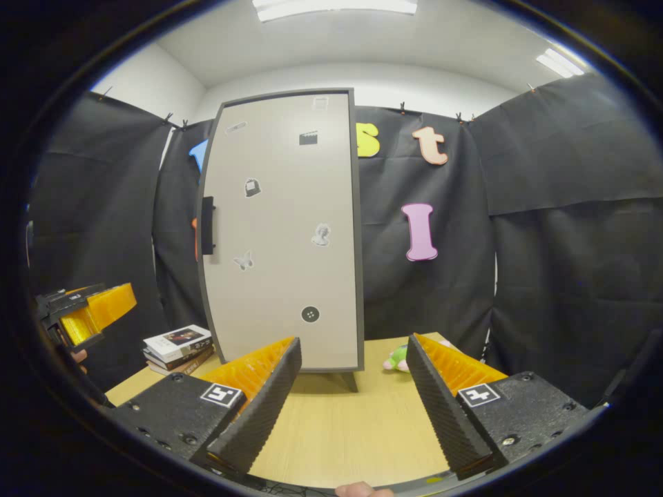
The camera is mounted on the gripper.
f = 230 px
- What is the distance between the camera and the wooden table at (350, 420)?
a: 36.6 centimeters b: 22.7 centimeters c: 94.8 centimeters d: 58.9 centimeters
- a
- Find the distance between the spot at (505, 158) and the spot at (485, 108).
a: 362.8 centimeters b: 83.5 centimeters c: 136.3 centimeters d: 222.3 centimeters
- b
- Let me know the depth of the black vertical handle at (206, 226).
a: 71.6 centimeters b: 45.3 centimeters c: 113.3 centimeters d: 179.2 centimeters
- b
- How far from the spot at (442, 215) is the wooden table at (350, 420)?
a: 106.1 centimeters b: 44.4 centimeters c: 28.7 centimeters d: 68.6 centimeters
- a
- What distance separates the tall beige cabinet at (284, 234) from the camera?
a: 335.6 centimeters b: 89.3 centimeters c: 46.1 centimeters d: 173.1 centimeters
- c
